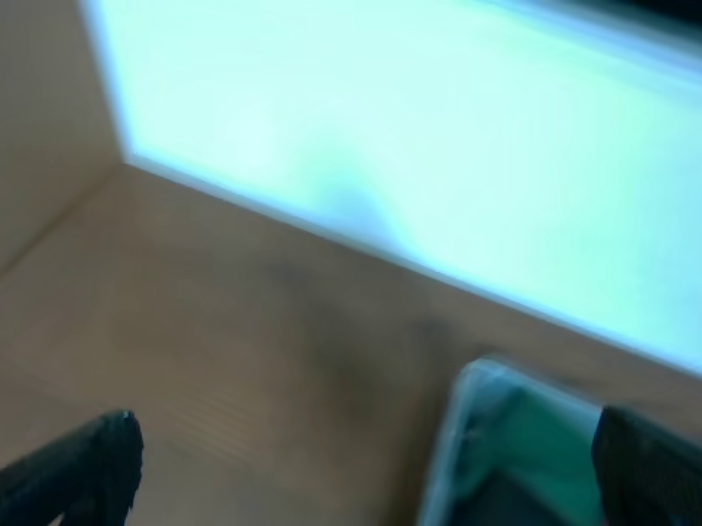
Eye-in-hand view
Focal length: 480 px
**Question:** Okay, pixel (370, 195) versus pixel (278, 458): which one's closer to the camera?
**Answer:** Pixel (278, 458)

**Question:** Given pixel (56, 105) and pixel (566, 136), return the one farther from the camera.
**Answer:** Pixel (56, 105)

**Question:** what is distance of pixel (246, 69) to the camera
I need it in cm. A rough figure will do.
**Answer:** 58 cm

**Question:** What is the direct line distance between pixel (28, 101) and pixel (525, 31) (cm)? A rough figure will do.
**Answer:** 56 cm

